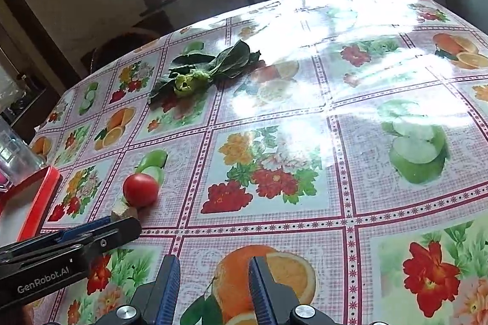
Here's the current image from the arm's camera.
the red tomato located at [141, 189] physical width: 3.2 cm.
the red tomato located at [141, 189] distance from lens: 22.3 cm.
